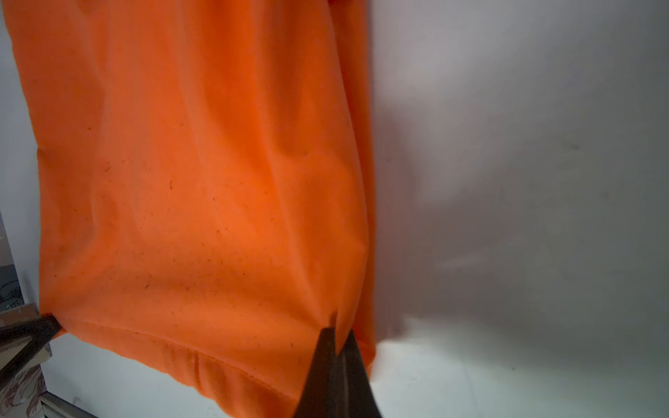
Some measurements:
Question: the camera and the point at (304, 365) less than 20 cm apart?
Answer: Yes

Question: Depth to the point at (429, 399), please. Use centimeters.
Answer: 11.3

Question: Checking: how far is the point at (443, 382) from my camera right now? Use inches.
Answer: 4.3

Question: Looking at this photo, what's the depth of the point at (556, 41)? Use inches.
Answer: 3.0

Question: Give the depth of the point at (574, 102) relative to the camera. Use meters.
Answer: 0.076

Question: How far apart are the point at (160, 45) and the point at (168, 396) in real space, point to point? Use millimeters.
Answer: 277

